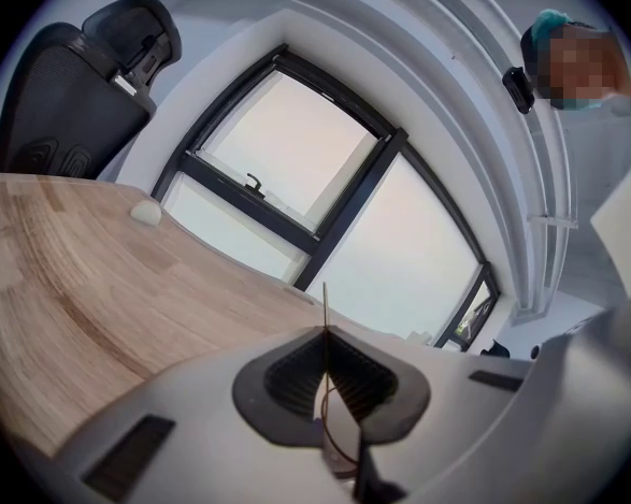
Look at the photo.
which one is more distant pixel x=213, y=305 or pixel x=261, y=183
Pixel x=261, y=183
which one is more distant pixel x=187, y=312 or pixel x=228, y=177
Pixel x=228, y=177
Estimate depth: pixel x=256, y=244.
31.9 inches
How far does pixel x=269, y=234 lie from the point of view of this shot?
31.9 inches
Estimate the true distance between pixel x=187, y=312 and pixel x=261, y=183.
28.7 inches
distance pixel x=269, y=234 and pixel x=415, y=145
40.9 inches
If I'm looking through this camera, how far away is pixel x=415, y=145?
31.7 inches
